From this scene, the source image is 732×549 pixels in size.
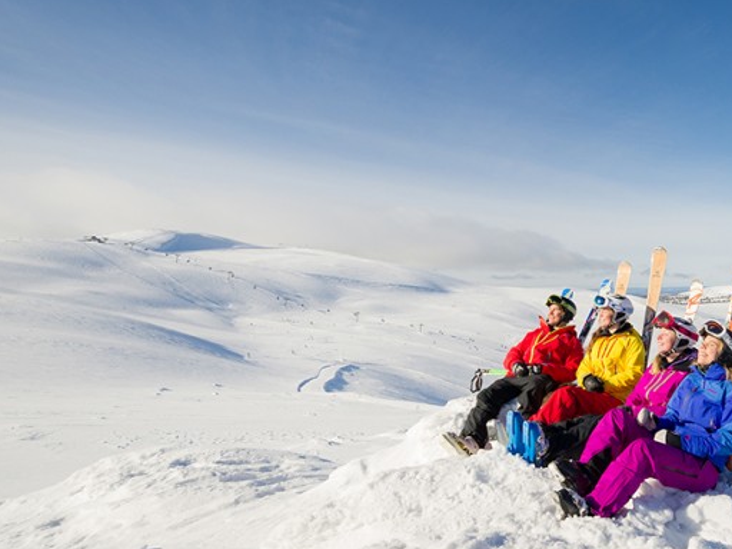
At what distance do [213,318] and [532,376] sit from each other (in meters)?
22.8

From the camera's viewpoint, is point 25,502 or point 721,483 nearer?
point 721,483

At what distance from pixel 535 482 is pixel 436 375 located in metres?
15.5

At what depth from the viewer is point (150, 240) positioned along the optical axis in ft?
196

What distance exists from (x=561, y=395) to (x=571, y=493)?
166 cm

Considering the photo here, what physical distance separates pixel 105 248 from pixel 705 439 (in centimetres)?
3709

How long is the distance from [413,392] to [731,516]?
13.8 m

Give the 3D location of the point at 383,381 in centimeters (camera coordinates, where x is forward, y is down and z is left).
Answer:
(1795, 343, -63)

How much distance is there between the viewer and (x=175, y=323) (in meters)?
24.0

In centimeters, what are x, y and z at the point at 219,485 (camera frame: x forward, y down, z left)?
(685, 249, 171)

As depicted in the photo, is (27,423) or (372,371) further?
(372,371)

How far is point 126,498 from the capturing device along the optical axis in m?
6.75

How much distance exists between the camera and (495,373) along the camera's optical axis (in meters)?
7.80

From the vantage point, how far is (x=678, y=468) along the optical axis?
4068mm

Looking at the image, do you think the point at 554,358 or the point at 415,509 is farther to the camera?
the point at 554,358

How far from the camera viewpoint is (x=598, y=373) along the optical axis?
246 inches

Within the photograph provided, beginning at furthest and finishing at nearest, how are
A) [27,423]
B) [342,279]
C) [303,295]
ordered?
[342,279]
[303,295]
[27,423]

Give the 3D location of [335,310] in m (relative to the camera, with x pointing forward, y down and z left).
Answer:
(32.68, 2.13, 1.70)

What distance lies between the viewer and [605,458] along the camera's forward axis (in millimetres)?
4177

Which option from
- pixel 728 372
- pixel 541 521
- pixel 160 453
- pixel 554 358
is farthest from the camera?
pixel 160 453

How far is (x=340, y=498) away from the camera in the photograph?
15.7 feet

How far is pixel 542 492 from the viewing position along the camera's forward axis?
4111 millimetres

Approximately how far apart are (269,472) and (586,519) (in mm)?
4808
